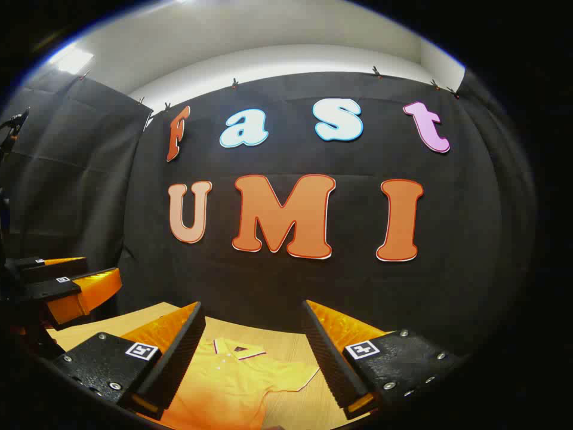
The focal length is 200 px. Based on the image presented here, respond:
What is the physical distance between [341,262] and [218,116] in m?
0.878

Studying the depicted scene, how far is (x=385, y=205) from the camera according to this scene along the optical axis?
60.0 centimetres

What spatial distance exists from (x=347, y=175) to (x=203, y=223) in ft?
1.965

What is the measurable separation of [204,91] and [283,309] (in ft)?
4.275

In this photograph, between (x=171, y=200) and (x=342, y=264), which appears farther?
(x=171, y=200)

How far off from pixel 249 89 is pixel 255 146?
0.380 meters

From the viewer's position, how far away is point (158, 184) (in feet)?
2.574

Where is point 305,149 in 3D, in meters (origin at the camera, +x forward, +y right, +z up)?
(0.669, 0.079, 0.274)

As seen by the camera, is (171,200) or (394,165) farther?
(171,200)

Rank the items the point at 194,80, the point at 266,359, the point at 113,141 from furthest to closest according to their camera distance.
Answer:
the point at 194,80
the point at 113,141
the point at 266,359

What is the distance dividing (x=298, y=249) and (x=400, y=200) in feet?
1.355

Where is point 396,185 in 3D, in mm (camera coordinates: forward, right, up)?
(591, 391, 117)

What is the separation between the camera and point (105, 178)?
1.957ft

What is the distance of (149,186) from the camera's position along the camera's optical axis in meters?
0.757

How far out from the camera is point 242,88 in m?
0.740

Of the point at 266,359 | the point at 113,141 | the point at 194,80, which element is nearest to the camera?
the point at 266,359

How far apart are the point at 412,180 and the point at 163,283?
3.950 feet

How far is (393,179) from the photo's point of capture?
0.598 m

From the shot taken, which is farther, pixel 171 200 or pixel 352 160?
pixel 171 200

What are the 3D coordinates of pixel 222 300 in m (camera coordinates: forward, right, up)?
(0.701, -0.254, -0.413)

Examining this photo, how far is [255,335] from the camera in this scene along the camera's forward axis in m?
0.593

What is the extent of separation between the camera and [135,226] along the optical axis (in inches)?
28.99

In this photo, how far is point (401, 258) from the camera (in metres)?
0.577
